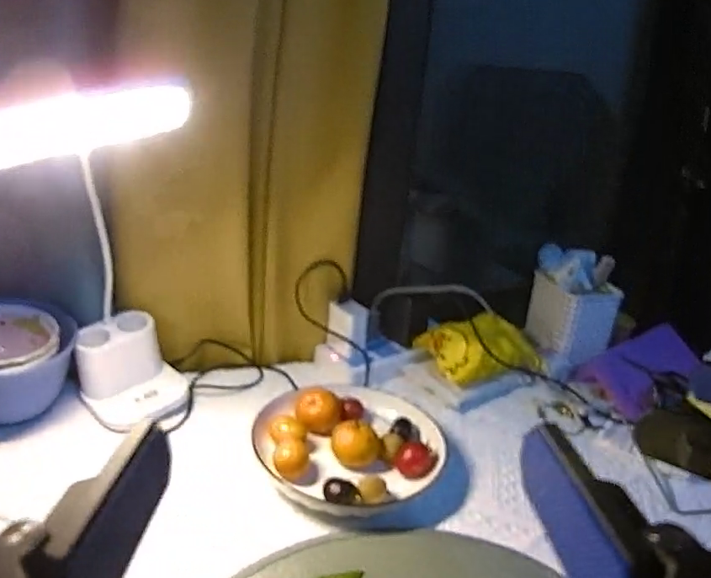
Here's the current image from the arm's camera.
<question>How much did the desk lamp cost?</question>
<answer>The photo can't show what the lamp cost.</answer>
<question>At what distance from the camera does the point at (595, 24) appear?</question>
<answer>It's roughly 31.1 inches from the lens.</answer>
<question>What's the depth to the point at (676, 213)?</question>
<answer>40.4 inches from the camera.</answer>
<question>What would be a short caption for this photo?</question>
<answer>Bowl of fruit on a lamplit table</answer>
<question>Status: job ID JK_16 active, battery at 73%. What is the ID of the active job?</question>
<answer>JK_16</answer>
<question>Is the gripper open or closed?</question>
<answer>It's open</answer>
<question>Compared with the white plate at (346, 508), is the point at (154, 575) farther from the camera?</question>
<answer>no</answer>
